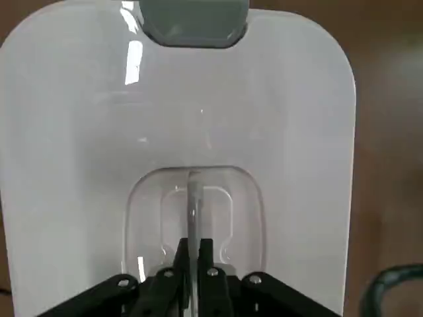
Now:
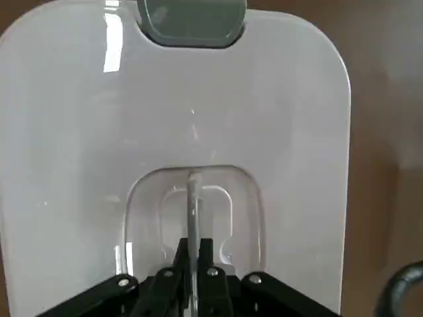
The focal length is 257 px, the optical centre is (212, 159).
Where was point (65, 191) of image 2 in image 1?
hidden
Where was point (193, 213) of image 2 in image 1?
moved
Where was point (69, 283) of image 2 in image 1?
out of view
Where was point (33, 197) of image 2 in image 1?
hidden
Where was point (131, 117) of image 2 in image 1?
hidden
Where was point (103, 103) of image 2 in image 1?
hidden
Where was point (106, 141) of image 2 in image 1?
hidden
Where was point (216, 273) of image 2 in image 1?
on the gripper
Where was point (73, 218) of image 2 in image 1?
hidden
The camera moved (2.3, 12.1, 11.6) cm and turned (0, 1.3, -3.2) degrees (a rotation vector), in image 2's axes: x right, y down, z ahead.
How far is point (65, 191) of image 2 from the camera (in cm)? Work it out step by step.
Same point in image 1: hidden, so can't triangulate
Depth by eye ≈ 15.0 cm
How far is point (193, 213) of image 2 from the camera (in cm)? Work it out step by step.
Same point in image 1: it moved, so can't triangulate
Depth by eye ≈ 16.0 cm
